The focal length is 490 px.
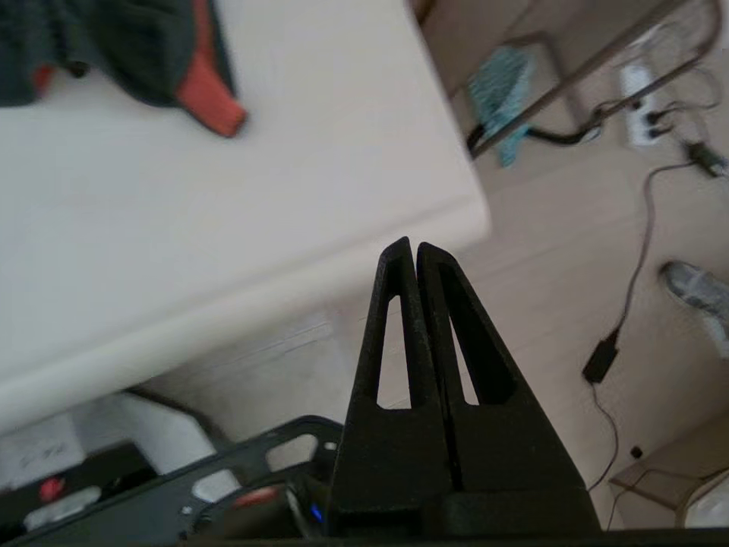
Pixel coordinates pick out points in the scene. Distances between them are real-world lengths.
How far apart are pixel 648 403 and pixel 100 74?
130.2cm

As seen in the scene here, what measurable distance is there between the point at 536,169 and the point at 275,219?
1.033m

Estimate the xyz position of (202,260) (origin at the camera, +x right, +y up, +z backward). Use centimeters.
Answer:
(-10.7, 0.8, -32.8)

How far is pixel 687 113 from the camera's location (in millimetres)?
1321

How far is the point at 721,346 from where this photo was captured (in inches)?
47.90

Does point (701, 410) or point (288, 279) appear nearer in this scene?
point (288, 279)

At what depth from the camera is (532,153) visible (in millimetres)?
1222

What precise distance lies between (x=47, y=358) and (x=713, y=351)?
56.72 inches

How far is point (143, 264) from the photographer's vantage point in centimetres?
32.2

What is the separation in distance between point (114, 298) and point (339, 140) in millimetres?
184

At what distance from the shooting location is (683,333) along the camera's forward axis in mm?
1216

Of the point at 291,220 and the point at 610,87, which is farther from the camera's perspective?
the point at 610,87

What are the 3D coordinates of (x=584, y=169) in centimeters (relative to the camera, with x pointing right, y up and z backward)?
(56.8, 26.8, -123.6)

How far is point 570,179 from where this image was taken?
1226mm

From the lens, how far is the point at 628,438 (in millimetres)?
1158

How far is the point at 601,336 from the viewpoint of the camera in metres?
1.181

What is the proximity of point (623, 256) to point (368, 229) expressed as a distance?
109.3 centimetres

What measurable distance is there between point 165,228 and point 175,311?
5.6 centimetres

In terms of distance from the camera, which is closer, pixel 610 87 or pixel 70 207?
pixel 70 207

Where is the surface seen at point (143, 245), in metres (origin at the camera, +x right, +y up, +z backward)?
(-0.144, 0.019, -0.325)

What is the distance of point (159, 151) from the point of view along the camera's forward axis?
1.117 ft
